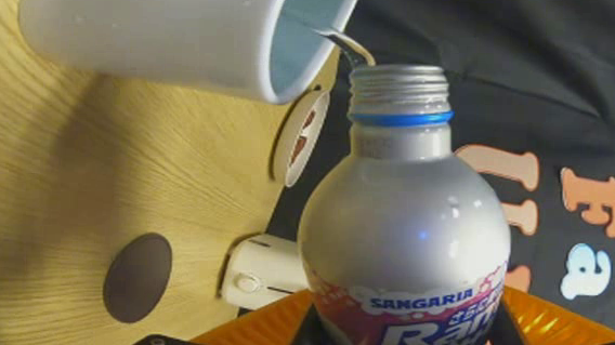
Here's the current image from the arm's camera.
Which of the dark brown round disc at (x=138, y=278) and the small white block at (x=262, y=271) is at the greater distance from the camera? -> the small white block
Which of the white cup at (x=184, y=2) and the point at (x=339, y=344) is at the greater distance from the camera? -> the point at (x=339, y=344)
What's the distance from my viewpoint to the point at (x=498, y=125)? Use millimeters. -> 833 mm
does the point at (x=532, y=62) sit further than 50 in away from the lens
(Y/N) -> N
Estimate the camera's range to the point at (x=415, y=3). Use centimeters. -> 72.0 cm
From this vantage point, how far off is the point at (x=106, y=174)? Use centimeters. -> 18.9 cm
